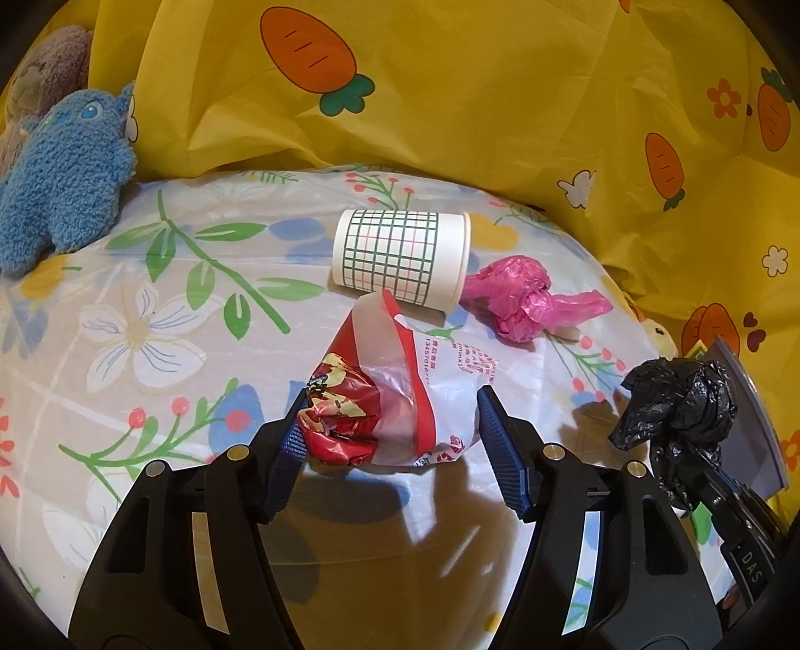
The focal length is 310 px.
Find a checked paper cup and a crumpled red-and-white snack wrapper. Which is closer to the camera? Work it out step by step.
Checked paper cup: pixel (400, 255), depth ≈ 16.8 cm
Crumpled red-and-white snack wrapper: pixel (435, 390), depth ≈ 10.5 cm
Comparison: 10.5 < 16.8
Closer to the camera: crumpled red-and-white snack wrapper
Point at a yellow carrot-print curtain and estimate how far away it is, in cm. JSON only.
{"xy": [500, 100], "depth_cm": 23.9}
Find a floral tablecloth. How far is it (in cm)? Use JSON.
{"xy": [149, 325], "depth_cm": 13.9}
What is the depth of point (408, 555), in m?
0.099
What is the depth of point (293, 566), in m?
0.085
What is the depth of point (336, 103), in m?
0.282
